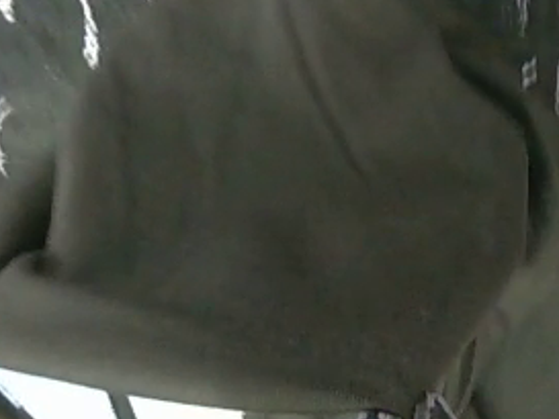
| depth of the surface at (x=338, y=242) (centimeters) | 26 |
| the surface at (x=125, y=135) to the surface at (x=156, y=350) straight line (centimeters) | 7 |
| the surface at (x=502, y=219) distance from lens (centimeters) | 25 |
